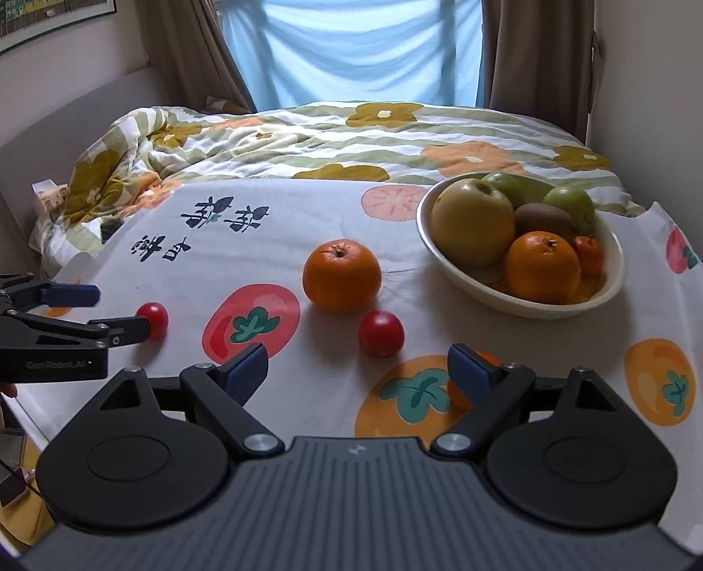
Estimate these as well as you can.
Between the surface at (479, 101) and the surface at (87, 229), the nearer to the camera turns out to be the surface at (87, 229).
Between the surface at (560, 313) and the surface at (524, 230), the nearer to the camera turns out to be the surface at (560, 313).
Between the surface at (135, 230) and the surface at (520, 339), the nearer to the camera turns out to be the surface at (520, 339).
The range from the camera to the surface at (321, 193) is 0.392 m.
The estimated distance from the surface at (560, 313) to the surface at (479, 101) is 1.512 m.
